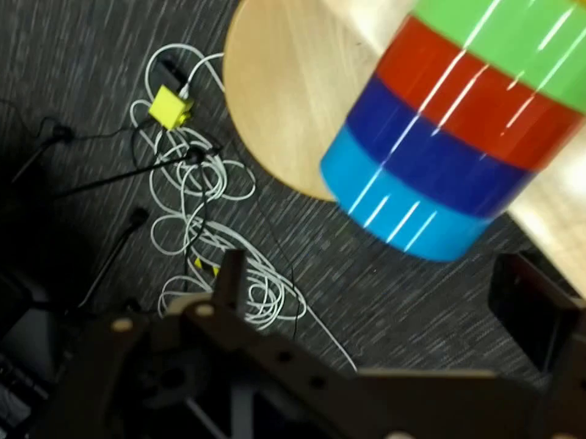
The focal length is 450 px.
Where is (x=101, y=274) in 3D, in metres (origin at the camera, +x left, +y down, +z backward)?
(0.896, 0.259, -2.090)

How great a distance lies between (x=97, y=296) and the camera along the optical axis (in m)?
2.264

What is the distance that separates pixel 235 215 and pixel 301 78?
3.690 ft

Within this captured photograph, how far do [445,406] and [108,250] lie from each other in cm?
220.6

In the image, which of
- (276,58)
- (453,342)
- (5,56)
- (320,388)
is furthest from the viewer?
(5,56)

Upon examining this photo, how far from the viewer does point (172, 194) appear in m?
1.798

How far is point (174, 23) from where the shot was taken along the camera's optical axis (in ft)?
4.953

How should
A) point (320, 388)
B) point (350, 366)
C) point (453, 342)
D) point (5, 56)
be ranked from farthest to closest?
1. point (5, 56)
2. point (350, 366)
3. point (453, 342)
4. point (320, 388)

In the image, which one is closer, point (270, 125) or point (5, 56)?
point (270, 125)

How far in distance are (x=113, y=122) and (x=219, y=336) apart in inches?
73.95

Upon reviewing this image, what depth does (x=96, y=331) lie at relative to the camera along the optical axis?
10.5 centimetres

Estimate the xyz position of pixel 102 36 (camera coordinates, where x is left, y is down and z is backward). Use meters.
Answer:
(0.702, -0.676, -1.650)

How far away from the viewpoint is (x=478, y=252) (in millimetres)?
1328

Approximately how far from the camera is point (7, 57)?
1873mm

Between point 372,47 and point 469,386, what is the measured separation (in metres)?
0.215

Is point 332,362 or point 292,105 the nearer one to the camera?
point 292,105

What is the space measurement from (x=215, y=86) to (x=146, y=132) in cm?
39.1

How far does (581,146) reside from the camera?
0.780 feet

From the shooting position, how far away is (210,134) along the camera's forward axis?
160.7 centimetres

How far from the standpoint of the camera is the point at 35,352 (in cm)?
190.6

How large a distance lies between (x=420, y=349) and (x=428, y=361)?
55 mm

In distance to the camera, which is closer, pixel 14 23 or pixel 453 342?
pixel 453 342

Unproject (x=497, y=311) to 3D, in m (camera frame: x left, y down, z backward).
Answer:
(-0.072, 0.032, -0.157)
